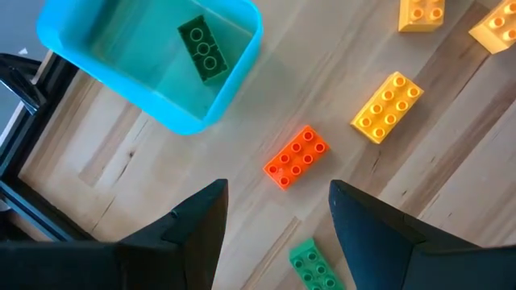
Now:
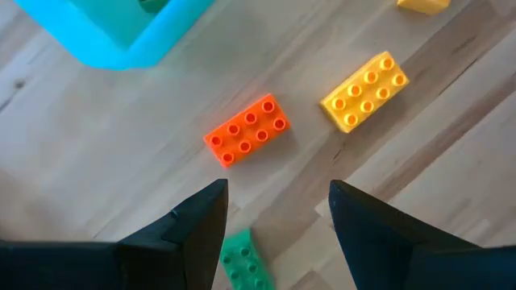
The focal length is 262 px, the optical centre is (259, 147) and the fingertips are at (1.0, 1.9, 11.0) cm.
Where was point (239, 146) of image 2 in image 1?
[291, 171]
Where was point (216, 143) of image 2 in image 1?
[273, 171]
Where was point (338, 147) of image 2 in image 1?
[375, 157]
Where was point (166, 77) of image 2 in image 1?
[227, 129]
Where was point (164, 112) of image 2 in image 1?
[230, 154]
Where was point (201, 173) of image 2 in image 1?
[266, 197]
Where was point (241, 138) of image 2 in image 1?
[292, 164]
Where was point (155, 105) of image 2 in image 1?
[222, 150]
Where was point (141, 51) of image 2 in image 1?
[211, 117]
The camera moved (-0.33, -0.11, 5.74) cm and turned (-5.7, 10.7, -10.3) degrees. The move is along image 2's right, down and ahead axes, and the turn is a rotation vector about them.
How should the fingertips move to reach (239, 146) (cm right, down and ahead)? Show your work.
In image 1: (291, 171)
Lens distortion: small
Without the rotation = (291, 171) rotated by (5.7, -10.7, 10.3) degrees = (240, 146)
Shift in x = 240 - 239 = 1 px, too small to triangulate
Depth ~ 20.5 cm
Right of the camera = (x - centre x) * depth / focal length = (239 - 259) * 20.5 / 262 = -1.6 cm
Down from the camera = (y - centre y) * depth / focal length = (146 - 147) * 20.5 / 262 = -0.1 cm
From the fingertips = (right, down, depth) - fingertips = (-1.6, -0.1, 20.5) - (1.0, 1.9, 11.0) = (-2.6, -2.0, 9.5) cm
Between the fingers? no
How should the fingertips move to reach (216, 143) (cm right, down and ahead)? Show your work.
In image 1: (273, 171)
Lens distortion: small
Without the rotation = (273, 171) rotated by (5.7, -10.7, 10.3) degrees = (222, 143)
Shift in x = 222 - 216 = 6 px, too small to triangulate
Depth ~ 20.7 cm
Right of the camera = (x - centre x) * depth / focal length = (216 - 259) * 20.7 / 262 = -3.4 cm
Down from the camera = (y - centre y) * depth / focal length = (143 - 147) * 20.7 / 262 = -0.3 cm
From the fingertips = (right, down, depth) - fingertips = (-3.4, -0.3, 20.7) - (1.0, 1.9, 11.0) = (-4.4, -2.2, 9.7) cm
Between the fingers? no
